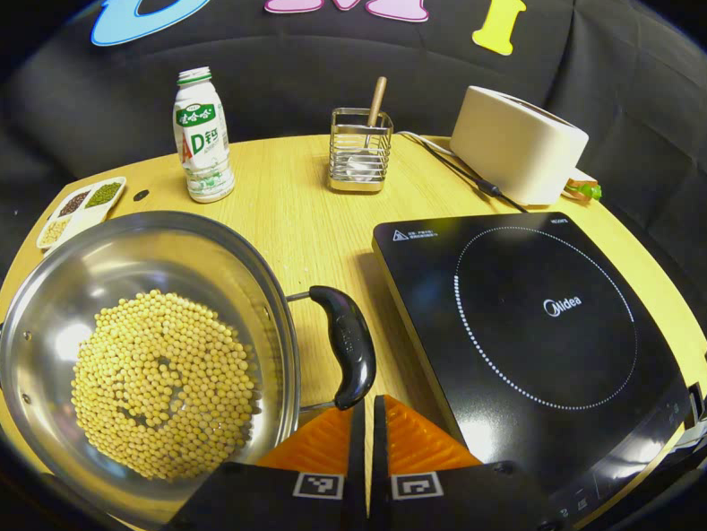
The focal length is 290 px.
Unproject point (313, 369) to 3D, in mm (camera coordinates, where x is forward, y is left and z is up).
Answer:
(204, 31, -89)

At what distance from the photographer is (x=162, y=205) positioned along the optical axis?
0.336 m

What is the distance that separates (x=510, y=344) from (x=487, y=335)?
0.061 ft

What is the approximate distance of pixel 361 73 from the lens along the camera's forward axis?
1.618 ft

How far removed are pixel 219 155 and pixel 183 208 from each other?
9.6cm

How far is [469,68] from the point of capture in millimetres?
519

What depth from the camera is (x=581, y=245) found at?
244 mm

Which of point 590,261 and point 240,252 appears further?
point 590,261

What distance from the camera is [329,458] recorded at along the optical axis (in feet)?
0.258

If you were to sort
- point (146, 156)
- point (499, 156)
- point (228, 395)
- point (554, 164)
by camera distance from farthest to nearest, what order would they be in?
point (146, 156)
point (499, 156)
point (554, 164)
point (228, 395)

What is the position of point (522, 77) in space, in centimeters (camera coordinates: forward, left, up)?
(55.5, -48.7, 63.4)

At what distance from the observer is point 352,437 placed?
0.309ft

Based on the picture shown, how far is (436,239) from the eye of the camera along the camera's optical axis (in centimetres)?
23.4

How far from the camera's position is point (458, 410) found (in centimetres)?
13.9

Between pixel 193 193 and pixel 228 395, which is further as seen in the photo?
pixel 193 193

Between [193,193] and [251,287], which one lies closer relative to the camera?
[251,287]

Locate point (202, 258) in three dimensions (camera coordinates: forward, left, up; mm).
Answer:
(206, 120, 6)

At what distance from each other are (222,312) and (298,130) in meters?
0.521

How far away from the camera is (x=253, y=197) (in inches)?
13.85

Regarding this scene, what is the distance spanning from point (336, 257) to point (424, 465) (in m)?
0.232

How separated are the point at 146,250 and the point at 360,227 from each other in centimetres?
22.5

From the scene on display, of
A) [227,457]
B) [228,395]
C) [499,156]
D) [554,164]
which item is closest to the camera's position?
[227,457]

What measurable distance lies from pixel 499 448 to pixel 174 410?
0.223 m
